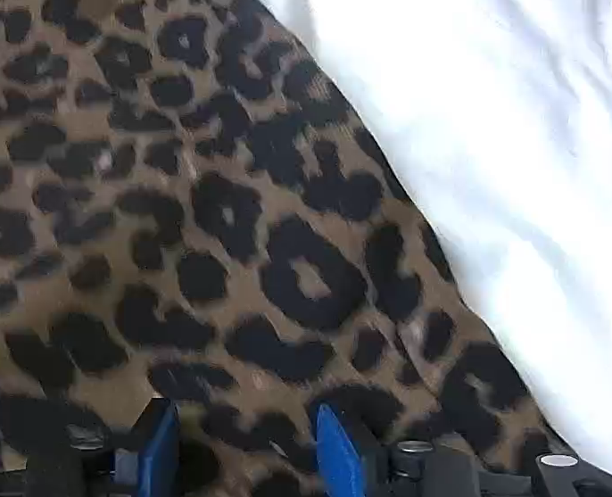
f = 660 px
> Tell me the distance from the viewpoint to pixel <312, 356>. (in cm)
It's 17 centimeters away.
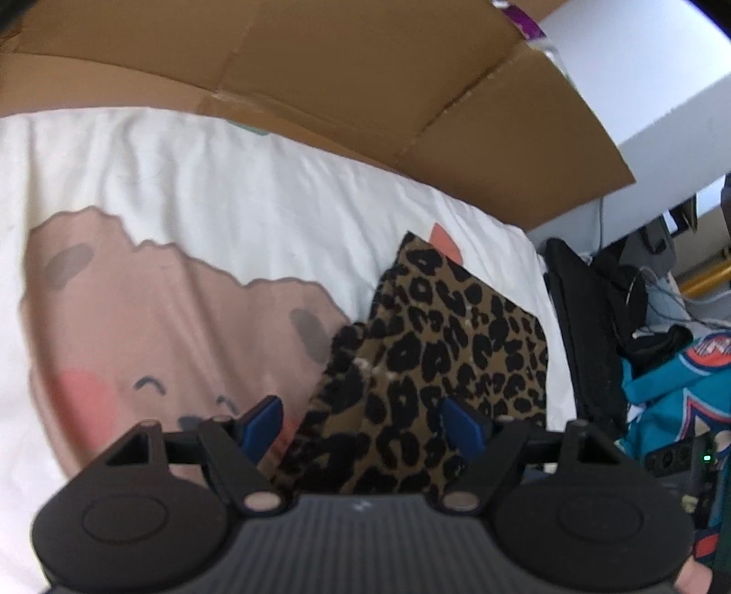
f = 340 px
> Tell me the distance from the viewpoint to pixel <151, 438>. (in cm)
It's 8 centimeters away.
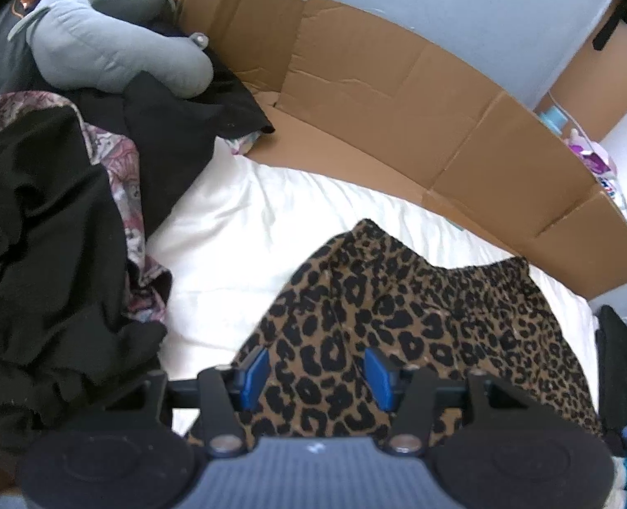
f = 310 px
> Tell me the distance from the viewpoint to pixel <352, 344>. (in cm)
It's 25 centimeters away.
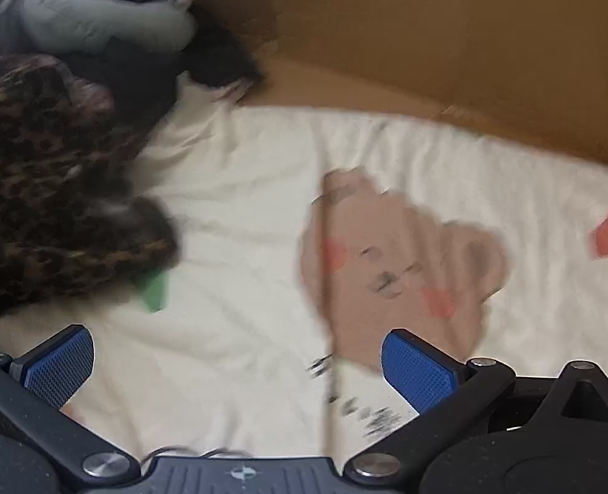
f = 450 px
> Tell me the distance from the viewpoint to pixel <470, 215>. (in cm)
It's 43 centimeters away.
